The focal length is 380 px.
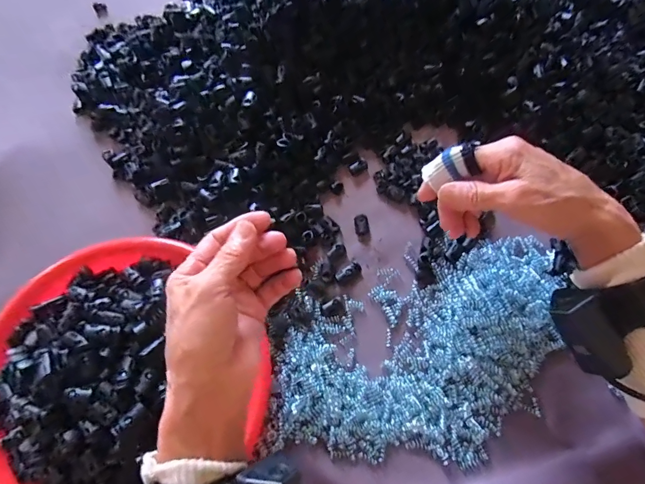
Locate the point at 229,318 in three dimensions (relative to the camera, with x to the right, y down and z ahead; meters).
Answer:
(-0.058, 0.048, 0.247)

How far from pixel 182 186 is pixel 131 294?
0.383 ft

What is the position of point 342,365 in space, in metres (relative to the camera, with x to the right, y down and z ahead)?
(0.020, 0.115, 0.357)

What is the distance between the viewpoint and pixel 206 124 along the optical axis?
0.395 metres

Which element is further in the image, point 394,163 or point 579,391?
point 394,163

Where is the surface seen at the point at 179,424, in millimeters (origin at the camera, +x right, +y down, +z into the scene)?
(-82, 106, 231)

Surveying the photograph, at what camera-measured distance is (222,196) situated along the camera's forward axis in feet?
1.270

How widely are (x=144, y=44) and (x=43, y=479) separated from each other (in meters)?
0.430

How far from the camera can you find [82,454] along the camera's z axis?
0.325 m

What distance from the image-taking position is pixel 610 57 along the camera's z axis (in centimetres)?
38.7

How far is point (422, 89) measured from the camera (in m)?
0.414

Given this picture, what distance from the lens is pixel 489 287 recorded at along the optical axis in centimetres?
35.6

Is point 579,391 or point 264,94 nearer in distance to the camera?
point 579,391

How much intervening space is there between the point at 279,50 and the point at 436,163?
8.37 inches

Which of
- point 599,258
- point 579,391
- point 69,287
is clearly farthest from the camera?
point 69,287

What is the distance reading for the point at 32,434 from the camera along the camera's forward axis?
327 mm

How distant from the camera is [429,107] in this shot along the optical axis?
1.367 feet

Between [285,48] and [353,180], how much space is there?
0.489ft

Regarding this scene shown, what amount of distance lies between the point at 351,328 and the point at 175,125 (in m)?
0.266

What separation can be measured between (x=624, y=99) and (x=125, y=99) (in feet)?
1.754

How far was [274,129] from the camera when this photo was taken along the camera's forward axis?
39.7 cm

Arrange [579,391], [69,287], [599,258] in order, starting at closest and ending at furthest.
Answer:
[599,258] < [579,391] < [69,287]

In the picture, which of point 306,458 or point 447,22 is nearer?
point 306,458
